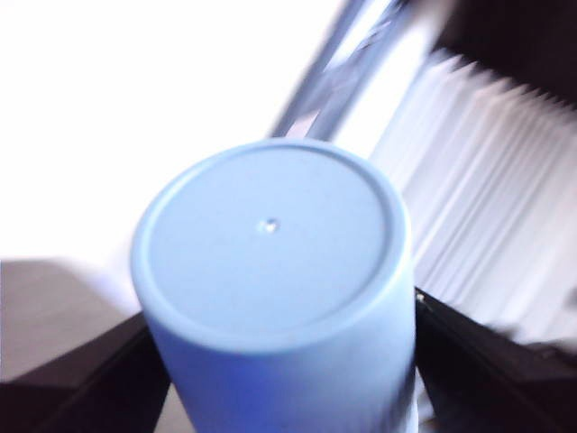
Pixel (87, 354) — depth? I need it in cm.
8.8 cm
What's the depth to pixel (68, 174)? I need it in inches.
32.9 in
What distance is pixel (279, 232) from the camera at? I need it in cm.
8.4 cm
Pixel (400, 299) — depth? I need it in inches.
3.1 in
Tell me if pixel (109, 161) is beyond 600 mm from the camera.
yes
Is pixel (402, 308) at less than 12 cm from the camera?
yes
